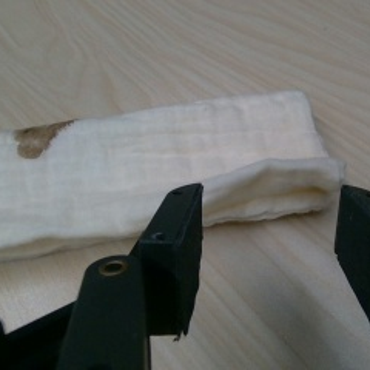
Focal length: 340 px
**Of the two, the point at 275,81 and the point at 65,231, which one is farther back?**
the point at 275,81

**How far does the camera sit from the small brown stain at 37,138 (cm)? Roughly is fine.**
17 centimetres

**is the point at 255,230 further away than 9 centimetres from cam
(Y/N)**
Y

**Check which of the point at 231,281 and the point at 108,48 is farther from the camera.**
the point at 108,48

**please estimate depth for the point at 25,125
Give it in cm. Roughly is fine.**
20 centimetres

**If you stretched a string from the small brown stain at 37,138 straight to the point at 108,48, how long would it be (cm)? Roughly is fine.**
10 centimetres

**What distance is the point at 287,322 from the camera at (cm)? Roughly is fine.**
12 centimetres

